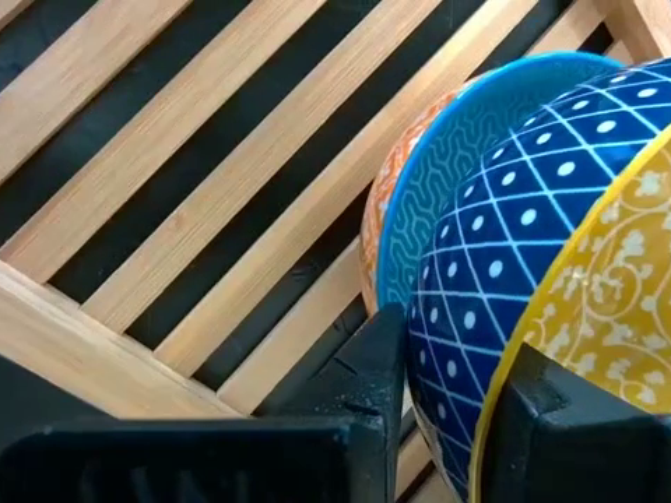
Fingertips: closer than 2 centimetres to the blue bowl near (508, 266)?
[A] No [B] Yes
[A] No
